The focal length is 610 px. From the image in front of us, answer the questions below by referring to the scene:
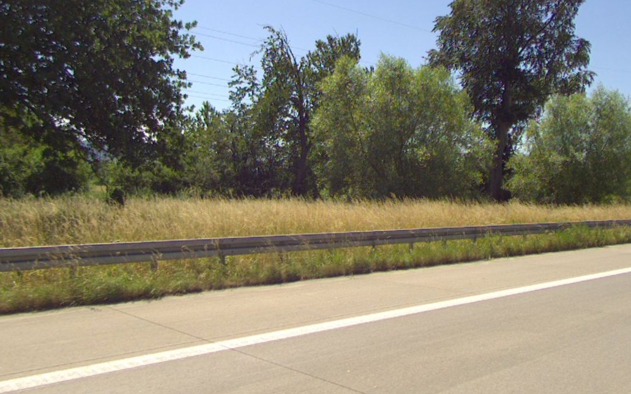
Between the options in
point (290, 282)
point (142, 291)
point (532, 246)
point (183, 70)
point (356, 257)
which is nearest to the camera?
point (142, 291)

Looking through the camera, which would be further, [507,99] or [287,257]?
[507,99]

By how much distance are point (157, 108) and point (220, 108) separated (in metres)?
34.6

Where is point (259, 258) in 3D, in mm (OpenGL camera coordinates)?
(-1028, -1084, -11131)

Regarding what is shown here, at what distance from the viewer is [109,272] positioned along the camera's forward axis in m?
8.73

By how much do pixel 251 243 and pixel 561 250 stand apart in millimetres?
9799

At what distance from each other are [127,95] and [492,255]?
11.0 metres

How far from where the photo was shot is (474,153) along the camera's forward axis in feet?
119

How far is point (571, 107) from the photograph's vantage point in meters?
40.6

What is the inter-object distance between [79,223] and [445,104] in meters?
27.0

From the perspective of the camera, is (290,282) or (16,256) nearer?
(16,256)

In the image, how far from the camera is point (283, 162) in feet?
163

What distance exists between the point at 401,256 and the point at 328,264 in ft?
6.99

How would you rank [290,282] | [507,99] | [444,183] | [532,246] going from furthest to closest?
[507,99] → [444,183] → [532,246] → [290,282]

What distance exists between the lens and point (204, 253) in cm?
1011

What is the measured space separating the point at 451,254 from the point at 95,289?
846 cm

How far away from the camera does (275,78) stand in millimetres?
44173

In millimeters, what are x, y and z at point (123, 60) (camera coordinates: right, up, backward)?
(-4689, 3201, -14602)

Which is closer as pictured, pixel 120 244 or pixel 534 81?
pixel 120 244

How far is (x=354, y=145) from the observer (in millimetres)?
34503

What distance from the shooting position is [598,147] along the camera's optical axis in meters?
40.3

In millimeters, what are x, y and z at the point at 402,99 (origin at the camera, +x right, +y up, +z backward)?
(4989, 5426, -35341)

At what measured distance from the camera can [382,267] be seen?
1241cm
